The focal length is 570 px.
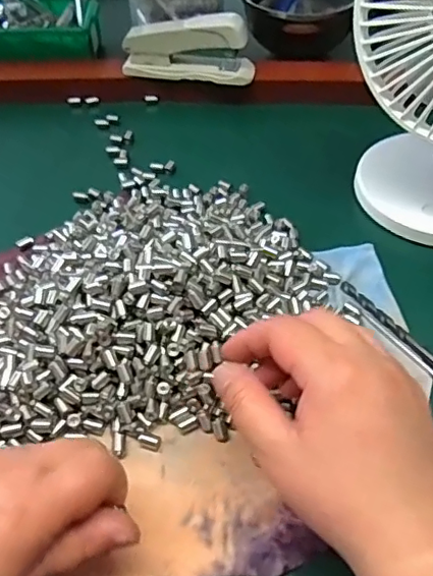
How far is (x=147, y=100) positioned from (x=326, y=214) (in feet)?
0.734

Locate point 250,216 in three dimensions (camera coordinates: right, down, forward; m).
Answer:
(0.027, -0.056, 0.453)

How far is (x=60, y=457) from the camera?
247 millimetres

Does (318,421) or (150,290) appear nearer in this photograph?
(318,421)

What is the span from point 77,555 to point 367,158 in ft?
1.246

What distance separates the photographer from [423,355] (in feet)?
1.179

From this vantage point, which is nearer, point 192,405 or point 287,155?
point 192,405

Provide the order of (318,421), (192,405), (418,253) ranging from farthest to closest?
(418,253)
(192,405)
(318,421)

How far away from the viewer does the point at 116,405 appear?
328 millimetres

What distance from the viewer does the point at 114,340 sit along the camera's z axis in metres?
0.342

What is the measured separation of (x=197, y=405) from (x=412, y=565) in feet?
0.514

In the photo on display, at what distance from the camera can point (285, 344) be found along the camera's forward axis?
0.258 m

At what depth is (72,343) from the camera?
34.2 cm

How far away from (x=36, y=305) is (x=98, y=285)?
45 millimetres

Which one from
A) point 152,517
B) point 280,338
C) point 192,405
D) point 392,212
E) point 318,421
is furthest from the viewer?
point 392,212

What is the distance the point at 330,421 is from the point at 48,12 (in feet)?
1.885

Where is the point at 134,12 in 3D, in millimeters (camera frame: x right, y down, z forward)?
(-85, -288, 613)

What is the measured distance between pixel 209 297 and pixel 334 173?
309mm

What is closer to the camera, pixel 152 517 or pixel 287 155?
pixel 152 517

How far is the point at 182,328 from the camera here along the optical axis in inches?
13.47

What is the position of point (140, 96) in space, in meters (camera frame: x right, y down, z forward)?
(-0.076, -0.191, 0.581)

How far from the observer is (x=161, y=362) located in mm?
335

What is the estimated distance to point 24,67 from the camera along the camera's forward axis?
61.8 centimetres
